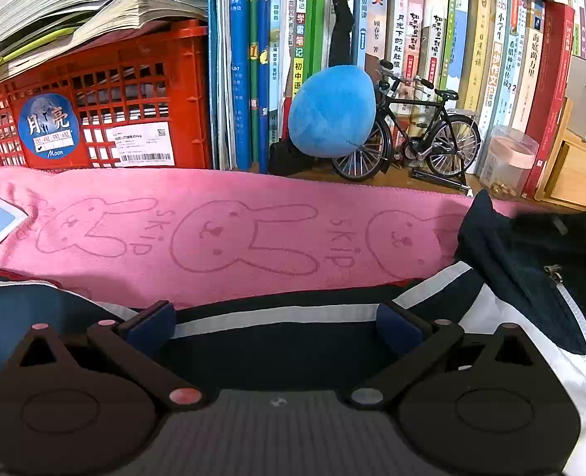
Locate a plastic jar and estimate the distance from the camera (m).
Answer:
(510, 157), 0.251 m

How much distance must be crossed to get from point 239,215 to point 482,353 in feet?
0.58

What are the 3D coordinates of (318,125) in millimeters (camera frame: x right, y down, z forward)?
(19, -81, 213)

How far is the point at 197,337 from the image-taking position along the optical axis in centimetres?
12.8

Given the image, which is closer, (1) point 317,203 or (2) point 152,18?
(2) point 152,18

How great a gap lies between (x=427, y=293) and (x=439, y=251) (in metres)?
0.07

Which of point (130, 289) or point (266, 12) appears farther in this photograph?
point (266, 12)

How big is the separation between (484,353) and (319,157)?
0.22m

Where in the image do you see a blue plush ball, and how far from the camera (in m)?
[332, 112], 0.208 m

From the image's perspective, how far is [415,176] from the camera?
280mm

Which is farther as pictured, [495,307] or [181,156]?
[181,156]

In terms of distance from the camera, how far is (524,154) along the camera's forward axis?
0.24 m

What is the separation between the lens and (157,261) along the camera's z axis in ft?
0.58

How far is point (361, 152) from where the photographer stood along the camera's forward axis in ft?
0.84

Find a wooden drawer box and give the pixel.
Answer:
(577, 174)

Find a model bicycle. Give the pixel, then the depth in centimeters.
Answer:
(415, 137), 26.9 centimeters

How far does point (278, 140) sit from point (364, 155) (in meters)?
0.08

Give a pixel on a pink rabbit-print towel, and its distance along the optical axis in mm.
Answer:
[217, 232], 199 mm

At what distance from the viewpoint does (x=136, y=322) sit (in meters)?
0.10

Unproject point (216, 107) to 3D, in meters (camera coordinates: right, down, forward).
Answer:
(-0.062, -0.107, 0.234)

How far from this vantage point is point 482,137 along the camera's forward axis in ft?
0.89

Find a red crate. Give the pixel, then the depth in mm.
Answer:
(121, 99), 216 mm

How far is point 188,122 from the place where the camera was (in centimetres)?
23.0
